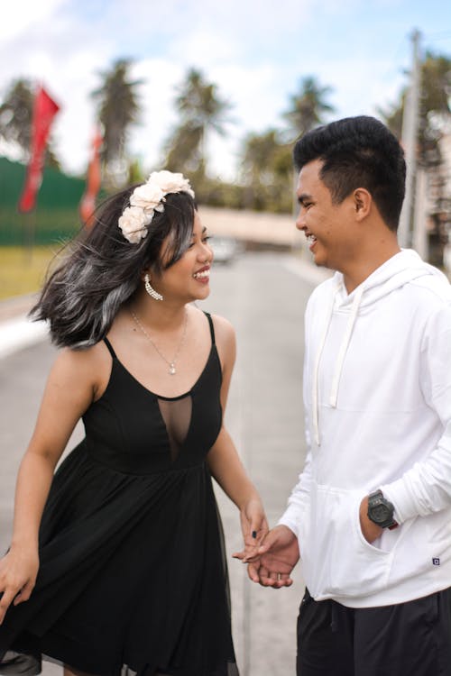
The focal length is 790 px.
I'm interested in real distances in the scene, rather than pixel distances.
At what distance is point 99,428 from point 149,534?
0.33 meters

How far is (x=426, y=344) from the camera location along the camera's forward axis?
5.40 feet

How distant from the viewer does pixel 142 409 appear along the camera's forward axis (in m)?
2.14

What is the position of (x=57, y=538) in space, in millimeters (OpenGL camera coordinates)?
(-459, -547, -2143)

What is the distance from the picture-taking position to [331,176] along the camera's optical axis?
183 centimetres

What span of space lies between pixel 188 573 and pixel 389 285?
1.02 m

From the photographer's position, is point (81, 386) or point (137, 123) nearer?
point (81, 386)

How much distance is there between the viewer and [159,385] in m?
2.19

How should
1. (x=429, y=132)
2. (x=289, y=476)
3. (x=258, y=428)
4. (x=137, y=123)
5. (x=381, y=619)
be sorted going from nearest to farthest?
(x=381, y=619) < (x=289, y=476) < (x=258, y=428) < (x=429, y=132) < (x=137, y=123)

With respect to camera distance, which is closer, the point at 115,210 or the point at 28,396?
the point at 115,210

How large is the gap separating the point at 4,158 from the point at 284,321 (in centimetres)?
1394

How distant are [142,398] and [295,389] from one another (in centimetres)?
651

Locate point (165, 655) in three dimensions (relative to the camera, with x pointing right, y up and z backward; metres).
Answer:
(-0.16, -0.87, -2.16)

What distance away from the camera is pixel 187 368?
7.50 ft

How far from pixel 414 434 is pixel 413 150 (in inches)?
497

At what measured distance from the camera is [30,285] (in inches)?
722

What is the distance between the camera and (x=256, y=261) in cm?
4944

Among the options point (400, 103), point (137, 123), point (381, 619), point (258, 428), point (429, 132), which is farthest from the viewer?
point (137, 123)

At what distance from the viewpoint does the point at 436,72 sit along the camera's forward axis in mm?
13594

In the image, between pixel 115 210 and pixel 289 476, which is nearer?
pixel 115 210

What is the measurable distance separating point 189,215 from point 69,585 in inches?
42.4

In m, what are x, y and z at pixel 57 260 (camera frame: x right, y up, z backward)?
(-0.57, 0.26, -2.64)

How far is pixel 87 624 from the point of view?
215 cm
